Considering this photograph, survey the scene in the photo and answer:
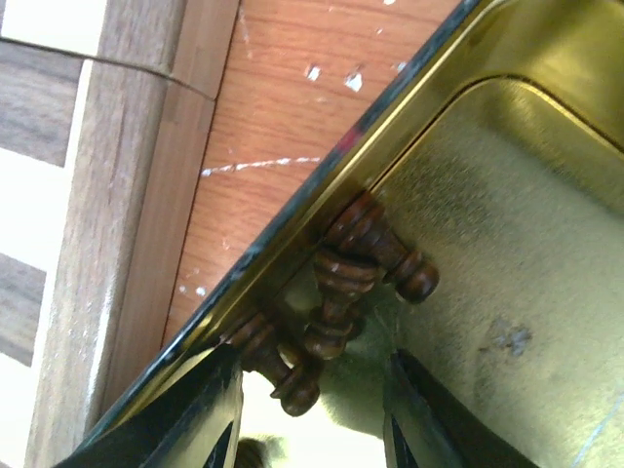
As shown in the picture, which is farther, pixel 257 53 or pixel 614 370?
pixel 257 53

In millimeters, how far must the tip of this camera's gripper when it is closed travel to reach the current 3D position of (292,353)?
9

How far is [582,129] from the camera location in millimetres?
86

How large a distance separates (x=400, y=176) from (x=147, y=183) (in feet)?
0.21

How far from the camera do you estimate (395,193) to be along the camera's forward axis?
9.9 cm

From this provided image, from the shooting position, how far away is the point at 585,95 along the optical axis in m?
0.08

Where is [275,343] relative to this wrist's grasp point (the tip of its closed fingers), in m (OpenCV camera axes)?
(-0.011, -0.003, 0.004)

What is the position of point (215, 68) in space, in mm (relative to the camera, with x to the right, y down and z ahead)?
(-27, -47, 109)

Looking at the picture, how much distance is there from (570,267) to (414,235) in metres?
0.04

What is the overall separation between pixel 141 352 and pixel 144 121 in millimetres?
67

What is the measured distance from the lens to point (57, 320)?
0.347 ft

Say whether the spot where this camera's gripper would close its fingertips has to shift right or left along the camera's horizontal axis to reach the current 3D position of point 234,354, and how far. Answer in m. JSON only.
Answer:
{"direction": "left", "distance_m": 0.019}

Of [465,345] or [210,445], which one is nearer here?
[210,445]

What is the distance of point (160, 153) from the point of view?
0.10 meters

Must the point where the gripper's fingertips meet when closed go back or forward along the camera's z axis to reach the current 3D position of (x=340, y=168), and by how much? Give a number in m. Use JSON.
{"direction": "back", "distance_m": 0.040}

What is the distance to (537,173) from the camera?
8.9cm

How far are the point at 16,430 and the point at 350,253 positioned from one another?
11.4 centimetres

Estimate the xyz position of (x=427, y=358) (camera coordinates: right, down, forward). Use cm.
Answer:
(3.0, 3.3, 10.0)

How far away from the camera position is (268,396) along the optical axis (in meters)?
0.11

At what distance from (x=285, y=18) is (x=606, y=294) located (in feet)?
0.35

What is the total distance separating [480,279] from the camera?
0.10m

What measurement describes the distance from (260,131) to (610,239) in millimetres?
92

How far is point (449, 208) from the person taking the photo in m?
0.10

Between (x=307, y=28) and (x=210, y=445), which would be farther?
(x=307, y=28)

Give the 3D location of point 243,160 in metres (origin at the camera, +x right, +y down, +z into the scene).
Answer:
(-0.020, -0.021, 0.113)
